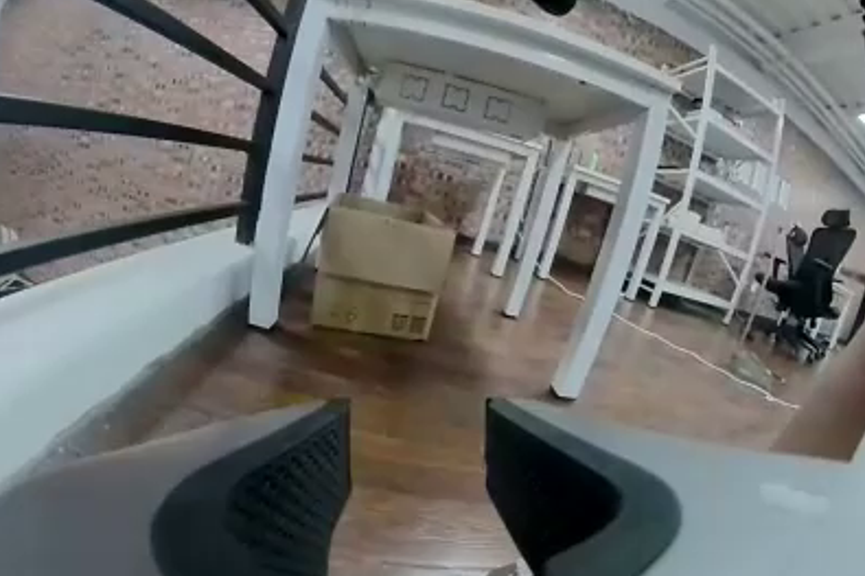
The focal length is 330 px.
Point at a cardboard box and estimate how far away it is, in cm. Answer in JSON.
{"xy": [377, 266], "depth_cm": 72.9}
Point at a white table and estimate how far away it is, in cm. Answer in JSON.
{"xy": [478, 86], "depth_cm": 88.8}
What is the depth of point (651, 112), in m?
0.567
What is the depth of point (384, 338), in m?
0.796
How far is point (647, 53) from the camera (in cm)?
218.7
